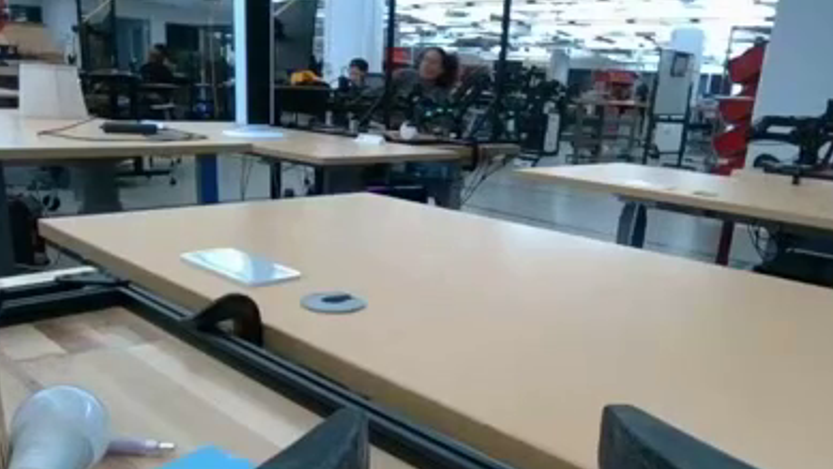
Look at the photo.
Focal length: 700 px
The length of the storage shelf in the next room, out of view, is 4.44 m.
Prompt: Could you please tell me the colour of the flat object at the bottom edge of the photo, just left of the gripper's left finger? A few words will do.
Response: Bright blue

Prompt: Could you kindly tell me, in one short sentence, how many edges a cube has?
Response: A cube has twelve edges.

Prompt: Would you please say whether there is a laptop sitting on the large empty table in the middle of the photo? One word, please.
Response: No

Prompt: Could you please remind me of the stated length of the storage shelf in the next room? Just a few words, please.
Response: 4.44 m

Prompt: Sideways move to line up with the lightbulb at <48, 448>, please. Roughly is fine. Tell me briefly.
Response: 232 mm to the left.

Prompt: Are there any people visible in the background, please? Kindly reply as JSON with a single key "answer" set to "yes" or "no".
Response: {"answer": "yes"}

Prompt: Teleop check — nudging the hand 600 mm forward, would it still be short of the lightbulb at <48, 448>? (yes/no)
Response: no

